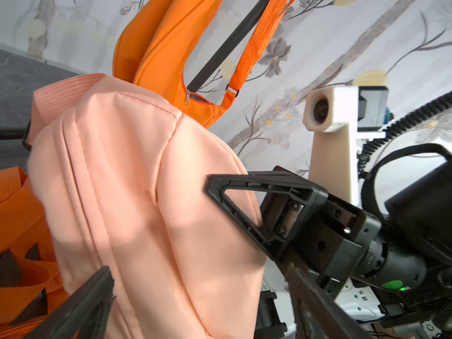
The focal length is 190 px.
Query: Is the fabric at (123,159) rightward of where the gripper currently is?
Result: no
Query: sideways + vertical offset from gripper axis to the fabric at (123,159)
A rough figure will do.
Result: left: 5 cm / up: 3 cm
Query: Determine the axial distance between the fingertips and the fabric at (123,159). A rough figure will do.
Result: approx. 6 cm
